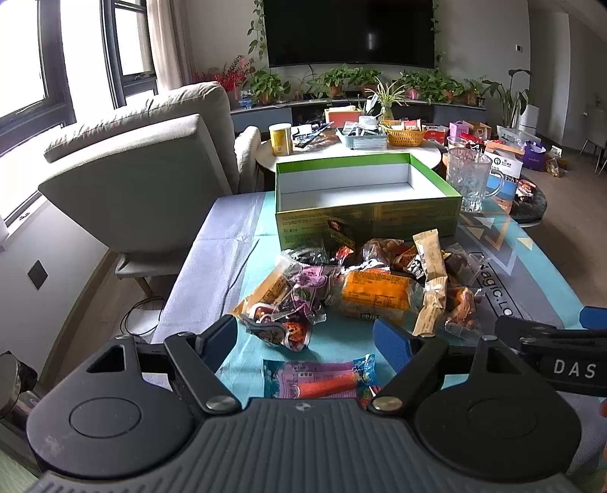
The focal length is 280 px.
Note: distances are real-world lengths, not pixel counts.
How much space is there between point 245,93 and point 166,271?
6.419 ft

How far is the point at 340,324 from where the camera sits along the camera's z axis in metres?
0.304

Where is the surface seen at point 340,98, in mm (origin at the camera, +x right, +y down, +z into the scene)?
(321, -1365, 2221)

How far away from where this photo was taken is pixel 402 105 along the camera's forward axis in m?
2.256

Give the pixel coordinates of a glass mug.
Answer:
(470, 178)

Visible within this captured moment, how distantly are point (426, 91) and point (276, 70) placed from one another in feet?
4.618

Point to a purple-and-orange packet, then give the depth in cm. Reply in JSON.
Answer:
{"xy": [319, 381], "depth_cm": 24.5}

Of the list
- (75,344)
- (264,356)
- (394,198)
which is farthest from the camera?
(75,344)

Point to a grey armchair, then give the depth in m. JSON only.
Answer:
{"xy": [144, 167], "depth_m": 0.589}

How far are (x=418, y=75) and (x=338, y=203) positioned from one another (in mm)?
2516

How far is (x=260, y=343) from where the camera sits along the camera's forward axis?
0.291m

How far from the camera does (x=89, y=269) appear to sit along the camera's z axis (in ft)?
3.671

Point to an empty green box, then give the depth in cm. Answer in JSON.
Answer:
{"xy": [366, 224], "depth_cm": 38.7}

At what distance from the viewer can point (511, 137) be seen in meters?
1.987

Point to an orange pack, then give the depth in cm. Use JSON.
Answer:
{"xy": [374, 294], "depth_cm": 28.7}

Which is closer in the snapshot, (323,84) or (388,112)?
(388,112)

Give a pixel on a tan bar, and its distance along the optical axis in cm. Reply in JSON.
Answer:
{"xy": [431, 255], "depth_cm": 31.2}

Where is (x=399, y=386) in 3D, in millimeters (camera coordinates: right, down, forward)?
(26, 35, 68)

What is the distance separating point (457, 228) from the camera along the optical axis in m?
0.424

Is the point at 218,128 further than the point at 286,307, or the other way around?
the point at 218,128

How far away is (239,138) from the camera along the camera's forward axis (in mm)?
1029

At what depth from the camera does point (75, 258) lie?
3.329 feet

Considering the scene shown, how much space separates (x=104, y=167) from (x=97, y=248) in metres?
0.888
